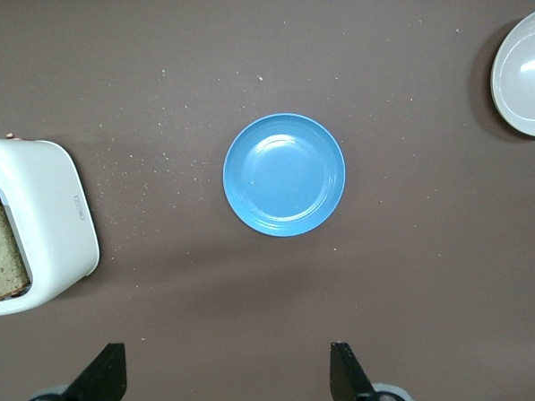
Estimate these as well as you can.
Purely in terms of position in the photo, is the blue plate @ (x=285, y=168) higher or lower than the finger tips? Higher
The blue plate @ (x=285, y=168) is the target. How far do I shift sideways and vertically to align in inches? Right: 2.6 inches / up: 4.3 inches
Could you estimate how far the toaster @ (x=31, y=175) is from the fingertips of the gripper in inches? 16.0 inches
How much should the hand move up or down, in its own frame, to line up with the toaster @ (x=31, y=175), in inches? Up: 3.7 inches
